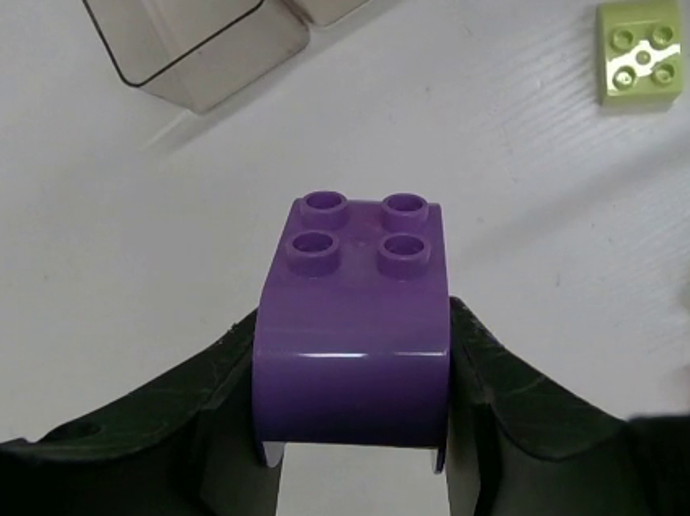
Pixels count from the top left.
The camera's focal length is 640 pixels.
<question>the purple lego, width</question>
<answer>Probably around 3.2 cm.</answer>
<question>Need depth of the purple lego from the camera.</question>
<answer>10.2 cm or so.</answer>
